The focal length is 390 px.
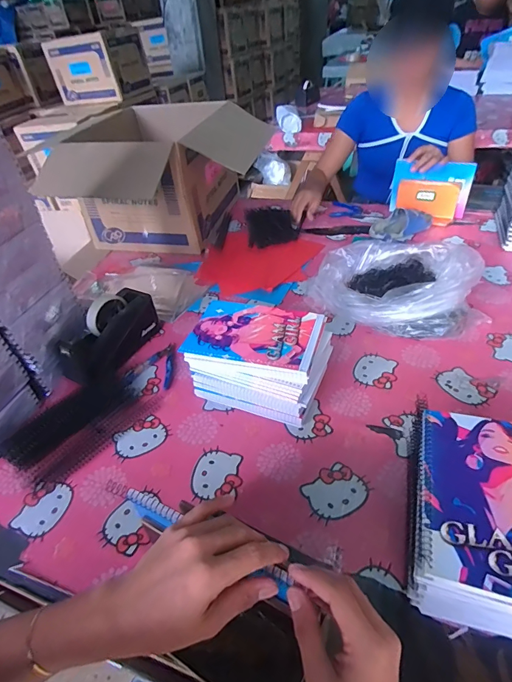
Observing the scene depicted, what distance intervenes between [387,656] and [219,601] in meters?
0.127

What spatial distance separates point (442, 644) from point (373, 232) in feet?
3.055

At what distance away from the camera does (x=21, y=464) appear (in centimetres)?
61.7

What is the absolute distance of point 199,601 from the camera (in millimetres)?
291

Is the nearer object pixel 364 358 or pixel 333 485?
pixel 333 485

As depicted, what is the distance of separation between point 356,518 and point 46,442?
49.6 cm

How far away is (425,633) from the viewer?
0.413m

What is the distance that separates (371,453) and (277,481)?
0.146 meters

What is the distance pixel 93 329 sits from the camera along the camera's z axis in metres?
0.743

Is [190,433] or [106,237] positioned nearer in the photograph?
[190,433]

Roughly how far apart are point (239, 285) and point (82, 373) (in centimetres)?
41.6

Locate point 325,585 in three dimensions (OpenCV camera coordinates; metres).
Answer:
(0.054, 0.193, 0.307)

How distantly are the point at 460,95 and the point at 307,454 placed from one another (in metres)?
1.274

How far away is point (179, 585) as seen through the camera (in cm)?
29.4

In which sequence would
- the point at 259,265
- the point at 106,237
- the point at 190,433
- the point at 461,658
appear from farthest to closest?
the point at 106,237 > the point at 259,265 > the point at 190,433 > the point at 461,658

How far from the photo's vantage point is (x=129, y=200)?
104.1 cm

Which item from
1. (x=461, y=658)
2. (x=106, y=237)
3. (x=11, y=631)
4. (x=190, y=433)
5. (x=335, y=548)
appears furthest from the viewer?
(x=106, y=237)

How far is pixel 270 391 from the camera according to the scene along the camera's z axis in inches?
23.87

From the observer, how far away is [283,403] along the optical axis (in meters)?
0.605

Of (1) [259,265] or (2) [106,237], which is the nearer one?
(1) [259,265]

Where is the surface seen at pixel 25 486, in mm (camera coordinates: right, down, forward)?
(-352, 222, 594)

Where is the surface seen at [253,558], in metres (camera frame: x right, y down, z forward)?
(-0.002, 0.174, 0.311)

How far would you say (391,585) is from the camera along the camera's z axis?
1.484ft
